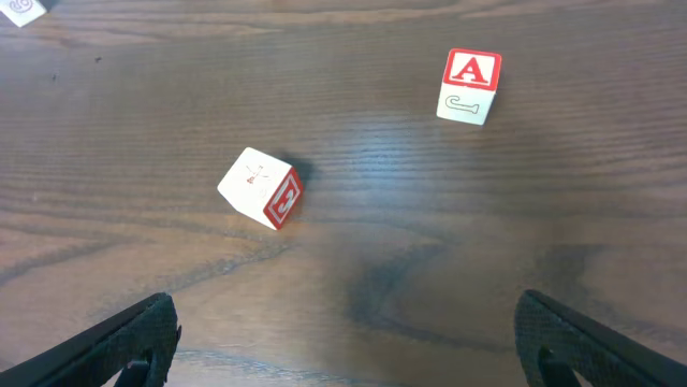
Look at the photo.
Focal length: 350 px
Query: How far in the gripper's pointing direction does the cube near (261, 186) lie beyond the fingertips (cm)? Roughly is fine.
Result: 9 cm.
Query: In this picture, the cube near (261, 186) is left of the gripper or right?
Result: Left.
